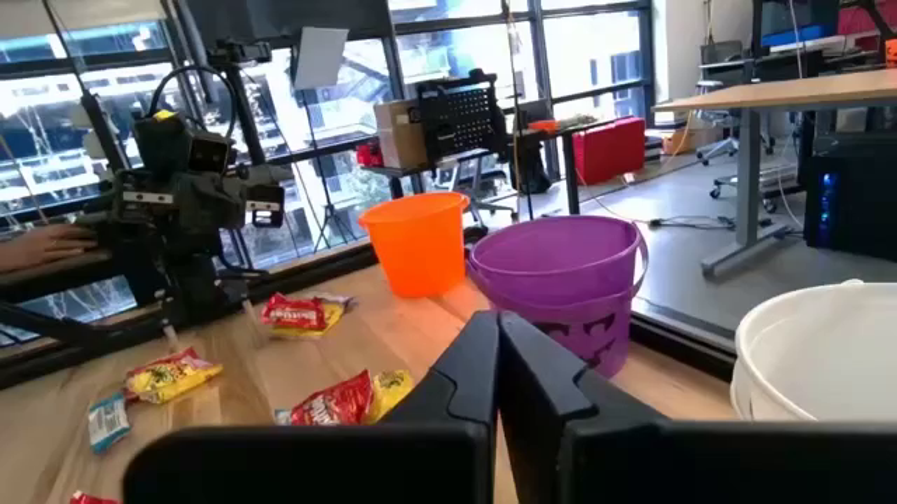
alignment offset from the gripper axis to the yellow packet located at <390, 384>: 7.1 cm left, then 19.6 cm down
fingertip approach offset of the yellow packet located at <390, 384>: 24.1 cm
